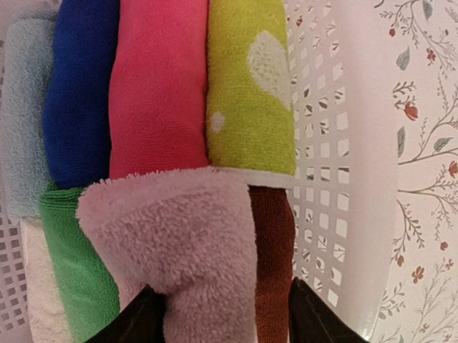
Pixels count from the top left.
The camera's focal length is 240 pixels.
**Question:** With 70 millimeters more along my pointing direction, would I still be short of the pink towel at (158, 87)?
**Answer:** nope

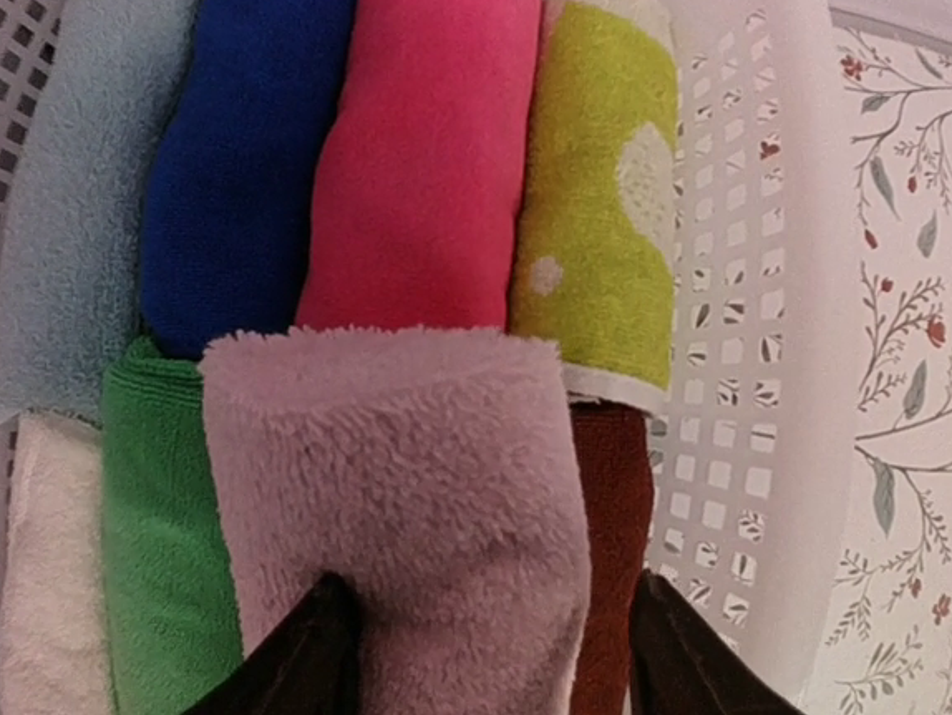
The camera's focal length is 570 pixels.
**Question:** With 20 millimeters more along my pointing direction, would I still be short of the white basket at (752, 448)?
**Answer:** yep

